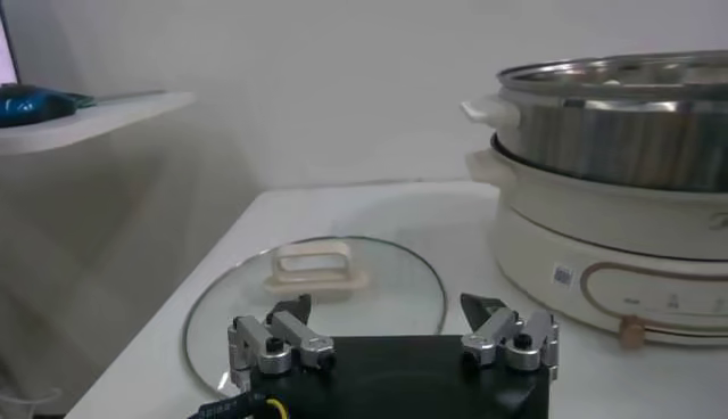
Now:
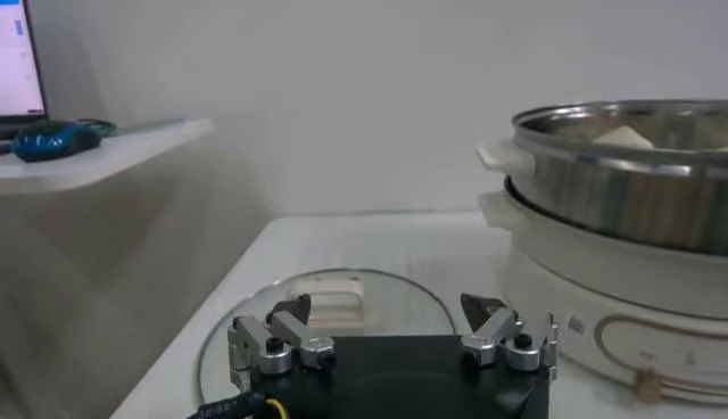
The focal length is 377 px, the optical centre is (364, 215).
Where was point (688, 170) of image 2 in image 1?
[675, 105]
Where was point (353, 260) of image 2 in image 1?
[341, 228]
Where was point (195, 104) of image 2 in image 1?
[175, 75]
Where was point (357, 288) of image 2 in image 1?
[344, 249]
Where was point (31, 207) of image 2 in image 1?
[10, 188]
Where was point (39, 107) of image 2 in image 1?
[12, 81]
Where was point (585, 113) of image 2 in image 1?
[571, 70]
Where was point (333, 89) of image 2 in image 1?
[318, 57]
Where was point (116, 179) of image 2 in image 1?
[98, 156]
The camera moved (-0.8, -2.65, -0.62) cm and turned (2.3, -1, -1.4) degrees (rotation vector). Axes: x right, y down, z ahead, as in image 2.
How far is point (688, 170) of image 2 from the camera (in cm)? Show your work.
Match in image 1: (675, 105)
Lens distortion: small
Without the rotation = (675, 105) rotated by (-2.3, 1, 1.4) degrees = (685, 127)
Shift in y = 127 - 170 = -43 px
Pixels from centre = 127 - 215 = -88 px
Depth = (focal length × move down - pixels from centre × move ahead) / shift = (377 × (-2.65) - (-88) × (-0.62)) / (-43) = (-999.05 - 54.56) / (-43) = -1053.61 / (-43) = 24.5 cm
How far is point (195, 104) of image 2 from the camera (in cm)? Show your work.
Match in image 1: (175, 75)
Lens distortion: small
Without the rotation = (175, 75) rotated by (-2.3, 1, 1.4) degrees = (189, 89)
Shift in y = 89 - 104 = -15 px
Pixels from centre = 89 - 215 = -126 px
Depth = (focal length × move down - pixels from centre × move ahead) / shift = (377 × (-2.65) - (-126) × (-0.62)) / (-15) = (-999.05 - 78.12) / (-15) = -1077.17 / (-15) = 71.8 cm
